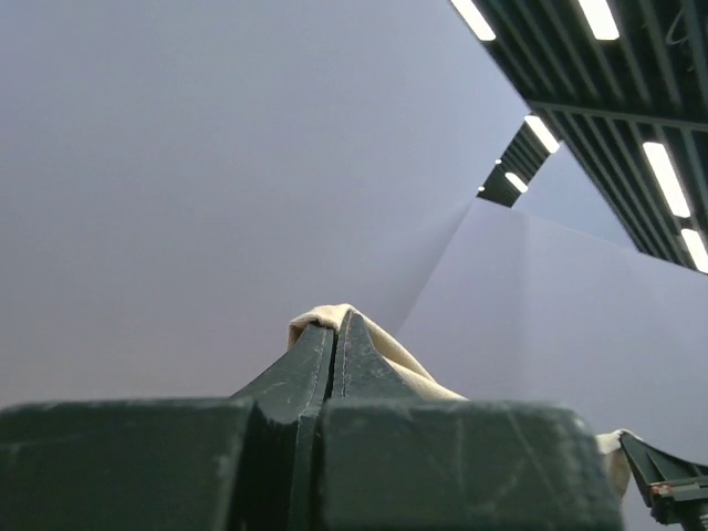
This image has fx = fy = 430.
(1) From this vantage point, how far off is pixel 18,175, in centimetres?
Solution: 64.7
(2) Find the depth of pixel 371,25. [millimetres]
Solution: 840
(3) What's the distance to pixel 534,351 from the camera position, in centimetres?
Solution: 102.6
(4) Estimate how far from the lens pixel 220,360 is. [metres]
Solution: 0.991
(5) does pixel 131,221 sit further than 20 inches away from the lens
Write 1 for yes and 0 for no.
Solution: 1
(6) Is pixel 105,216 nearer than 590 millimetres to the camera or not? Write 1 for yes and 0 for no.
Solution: 0
